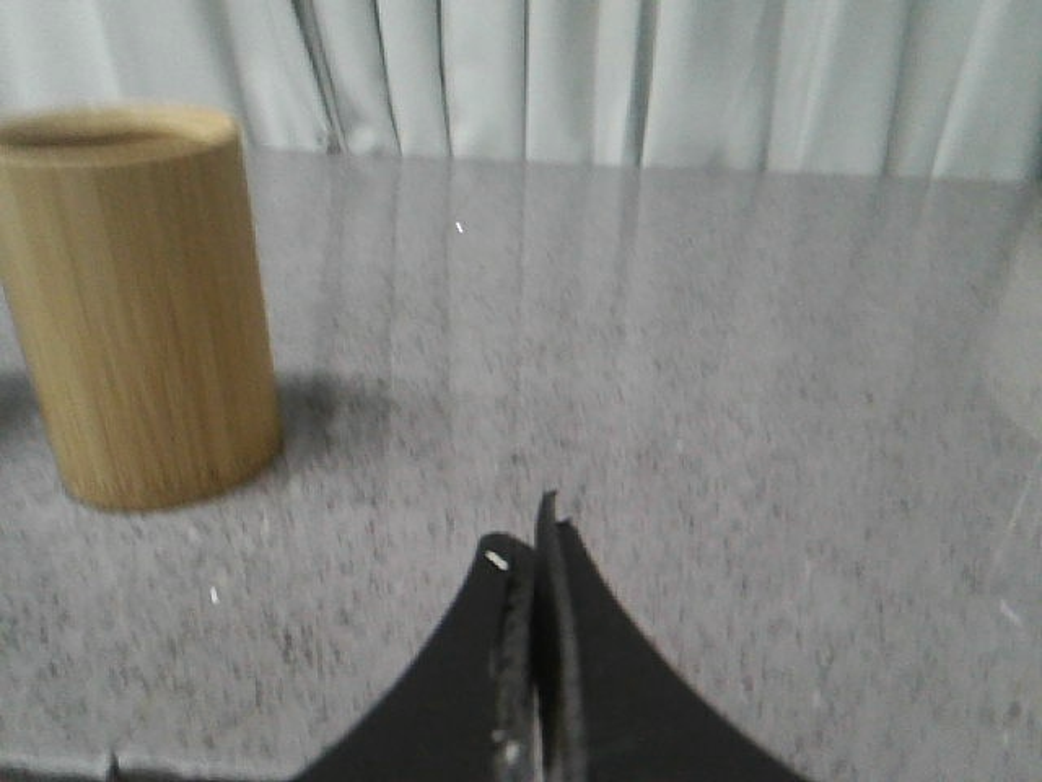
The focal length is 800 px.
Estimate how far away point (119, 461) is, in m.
0.276
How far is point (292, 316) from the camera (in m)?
0.436
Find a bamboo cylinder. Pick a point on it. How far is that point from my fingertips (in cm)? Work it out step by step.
Where the fingertips would meet: at (536, 592), depth: about 11.7 cm
Bamboo cylinder: at (140, 302), depth: about 25.1 cm
Forward = object depth - fingertip depth = 25.1 - 11.7 = 13.4 cm
Right of the fingertips: about -11.9 cm
Down from the fingertips: about -5.4 cm
Straight-line distance = sqrt(forward^2 + right^2 + down^2) = sqrt(13.4^2 + (-11.9)^2 + (-5.4)^2) = 18.7 cm
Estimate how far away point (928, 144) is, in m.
0.708
